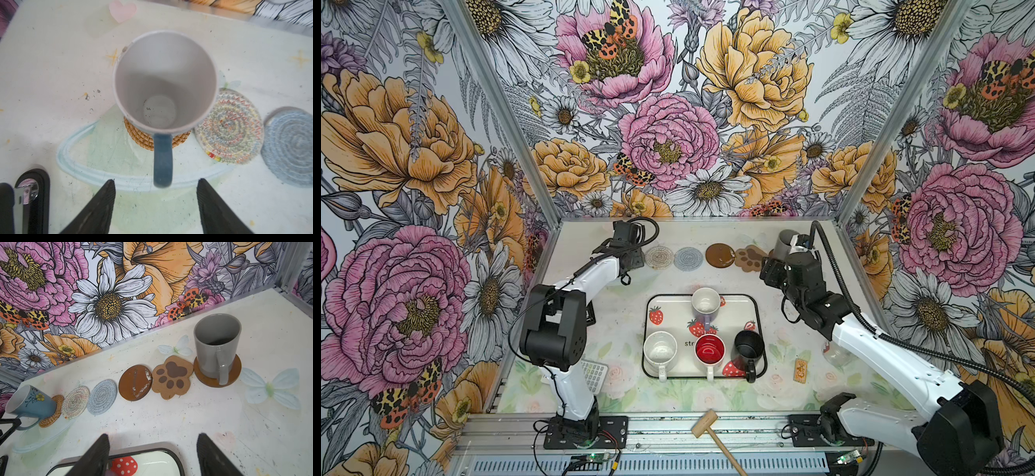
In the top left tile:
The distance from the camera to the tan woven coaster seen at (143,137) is 19.6 cm.
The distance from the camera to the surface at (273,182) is 19.1 cm.
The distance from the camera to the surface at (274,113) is 21.0 cm.
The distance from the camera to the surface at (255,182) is 19.1 cm.
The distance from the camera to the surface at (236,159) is 19.0 cm.
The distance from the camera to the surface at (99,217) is 7.2 cm.
